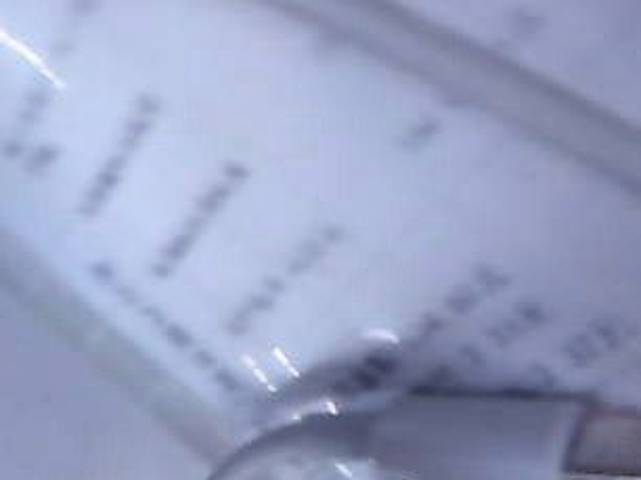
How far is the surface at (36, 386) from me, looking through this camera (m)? ~0.136 m
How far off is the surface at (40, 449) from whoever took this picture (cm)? ~14.4 cm
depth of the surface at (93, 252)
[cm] ~11.4 cm
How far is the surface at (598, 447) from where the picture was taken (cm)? ~9.2 cm
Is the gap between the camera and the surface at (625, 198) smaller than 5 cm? no
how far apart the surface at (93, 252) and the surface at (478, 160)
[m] ~0.051 m
